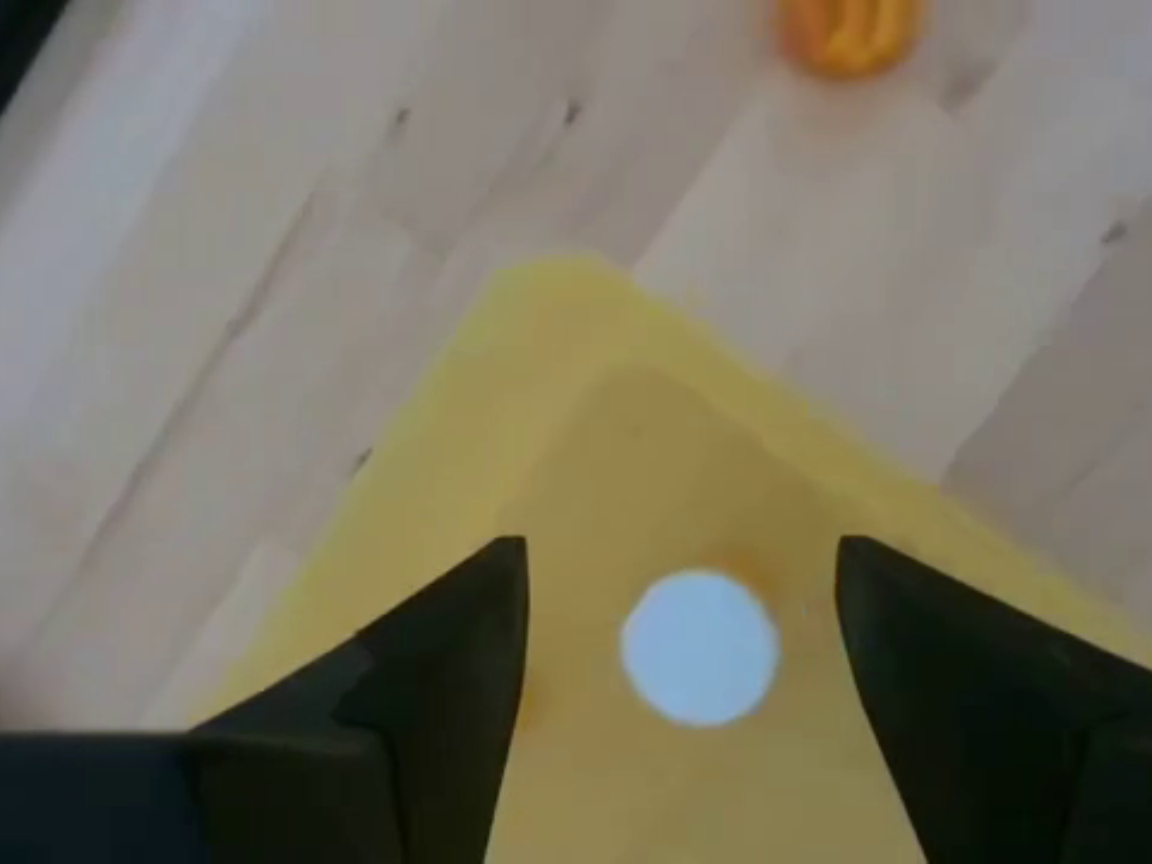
> What's the actual width across the white-capped bottle at (699, 646) in cm? Answer in a sentence.
Measured across, the white-capped bottle at (699, 646) comes to 2.7 cm.
